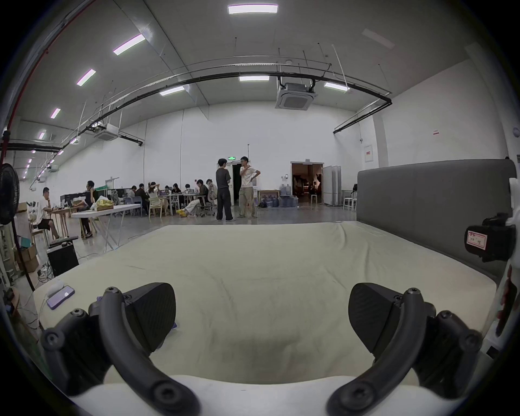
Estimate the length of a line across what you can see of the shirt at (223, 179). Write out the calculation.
Physical size ≈ 52.1 cm
Endpoints: (222, 168), (224, 188)
Apparent size = √((224 - 222)² + (188 - 168)²) = 20 px
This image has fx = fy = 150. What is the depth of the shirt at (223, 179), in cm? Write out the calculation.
Depth = focal length · physical size / apparent size = 150 · 52.1 / 20 = 390.8 cm
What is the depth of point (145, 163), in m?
6.790
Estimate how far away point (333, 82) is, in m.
2.875
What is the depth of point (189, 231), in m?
1.221
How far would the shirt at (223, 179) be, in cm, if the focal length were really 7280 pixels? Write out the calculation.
Depth = focal length · physical size / apparent size = 7280 · 52.1 / 20 = 18964.4 cm
